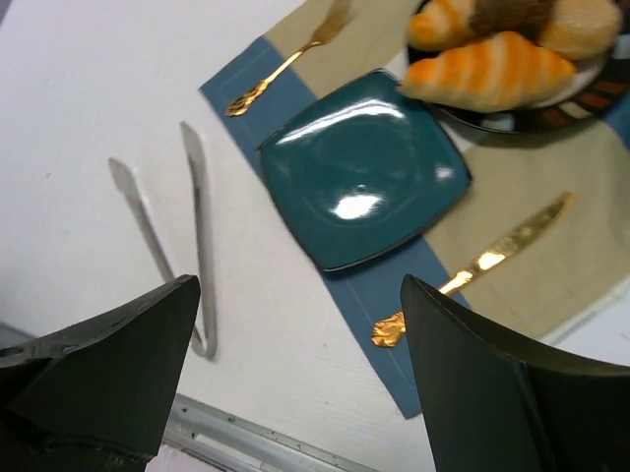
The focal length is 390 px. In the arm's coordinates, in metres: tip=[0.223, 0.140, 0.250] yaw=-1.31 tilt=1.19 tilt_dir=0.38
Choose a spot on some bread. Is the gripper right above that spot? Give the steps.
Bread: at (583, 29)
Spot straight below the gripper: (377, 327)
Gap right in the picture ≈ 0.199 m
Gap up in the picture ≈ 0.256 m
Picture right, in the arm's axes = (cos(yaw), sin(yaw)) = (cos(-1.31), sin(-1.31)) = (0.258, -0.966)
Picture up, in the arm's axes = (-sin(yaw), cos(yaw)) = (0.966, 0.258)
Move = gap right * picture right + gap up * picture up = 0.199 * (0.258, -0.966) + 0.256 * (0.966, 0.258) = (0.299, -0.126) m
Target = tip + move = (0.223, 0.140) + (0.299, -0.126) = (0.522, 0.014) m
Distance to move = sqrt(0.299^2 + (-0.126)^2) = 0.324 m
Lined up (within 0.02 m)? 0.324 >= 0.02, so no
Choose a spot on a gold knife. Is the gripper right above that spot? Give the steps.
Gold knife: at (388, 331)
Spot straight below the gripper: (377, 327)
Gap right in the picture ≈ 0.009 m
Gap up in the picture ≈ -0.004 m
Picture right, in the arm's axes = (cos(yaw), sin(yaw)) = (cos(-1.31), sin(-1.31)) = (0.258, -0.966)
Picture up, in the arm's axes = (-sin(yaw), cos(yaw)) = (0.966, 0.258)
Move = gap right * picture right + gap up * picture up = 0.009 * (0.258, -0.966) + (-0.004) * (0.966, 0.258) = (-0.002, -0.010) m
Target = tip + move = (0.223, 0.140) + (-0.002, -0.010) = (0.221, 0.130) m
Distance to move = sqrt((-0.002)^2 + (-0.010)^2) = 0.010 m
Lined up (within 0.02 m)? 0.010 < 0.02, so yes
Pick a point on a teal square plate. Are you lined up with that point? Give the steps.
Teal square plate: at (364, 169)
Spot straight below the gripper: (377, 327)
Gap right in the picture ≈ -0.006 m
Gap up in the picture ≈ 0.158 m
Picture right, in the arm's axes = (cos(yaw), sin(yaw)) = (cos(-1.31), sin(-1.31)) = (0.258, -0.966)
Picture up, in the arm's axes = (-sin(yaw), cos(yaw)) = (0.966, 0.258)
Move = gap right * picture right + gap up * picture up = -0.006 * (0.258, -0.966) + 0.158 * (0.966, 0.258) = (0.151, 0.047) m
Target = tip + move = (0.223, 0.140) + (0.151, 0.047) = (0.374, 0.187) m
Distance to move = sqrt(0.151^2 + 0.047^2) = 0.158 m
Lined up (within 0.02 m)? 0.158 >= 0.02, so no
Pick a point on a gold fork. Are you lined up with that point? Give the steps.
Gold fork: at (239, 108)
Spot straight below the gripper: (377, 327)
Gap right in the picture ≈ -0.160 m
Gap up in the picture ≈ 0.267 m
Picture right, in the arm's axes = (cos(yaw), sin(yaw)) = (cos(-1.31), sin(-1.31)) = (0.258, -0.966)
Picture up, in the arm's axes = (-sin(yaw), cos(yaw)) = (0.966, 0.258)
Move = gap right * picture right + gap up * picture up = -0.160 * (0.258, -0.966) + 0.267 * (0.966, 0.258) = (0.217, 0.223) m
Target = tip + move = (0.223, 0.140) + (0.217, 0.223) = (0.440, 0.363) m
Distance to move = sqrt(0.217^2 + 0.223^2) = 0.311 m
Lined up (within 0.02 m)? 0.311 >= 0.02, so no
